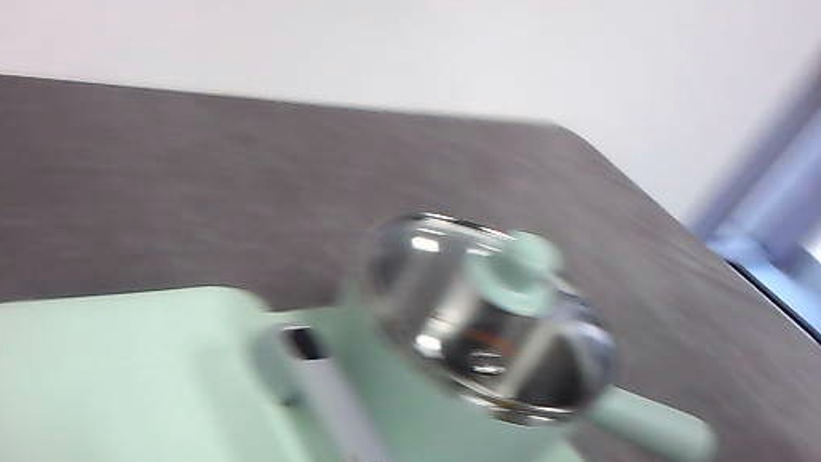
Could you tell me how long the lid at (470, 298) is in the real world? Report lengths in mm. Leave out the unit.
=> 151
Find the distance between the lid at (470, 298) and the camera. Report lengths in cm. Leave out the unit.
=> 38.1
